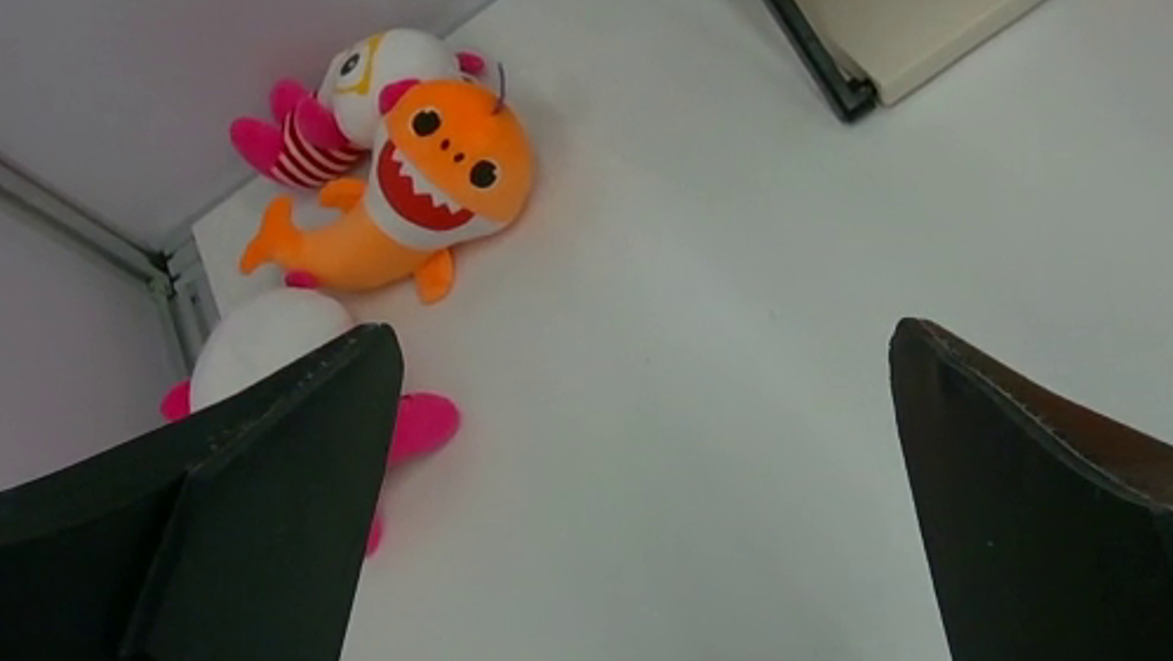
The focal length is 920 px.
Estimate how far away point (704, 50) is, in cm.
71.8
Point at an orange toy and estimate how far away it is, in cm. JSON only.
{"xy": [447, 184], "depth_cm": 63.6}
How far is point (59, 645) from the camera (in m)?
0.064
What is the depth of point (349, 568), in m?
0.125
